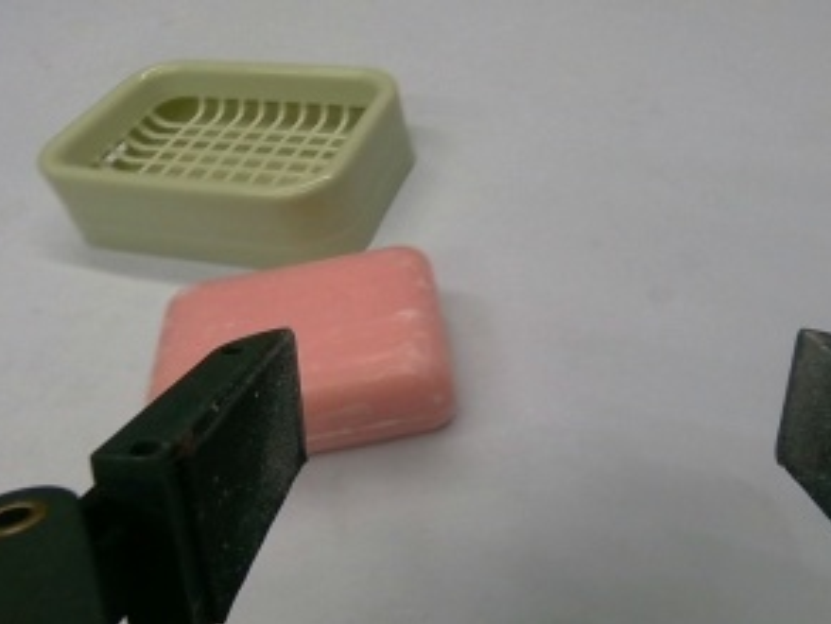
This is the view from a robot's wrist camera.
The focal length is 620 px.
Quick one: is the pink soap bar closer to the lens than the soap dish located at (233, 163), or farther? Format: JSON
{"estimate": "closer"}
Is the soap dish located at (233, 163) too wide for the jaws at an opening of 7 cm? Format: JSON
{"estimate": true}
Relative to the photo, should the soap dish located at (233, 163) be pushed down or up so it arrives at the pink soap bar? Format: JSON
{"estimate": "down"}
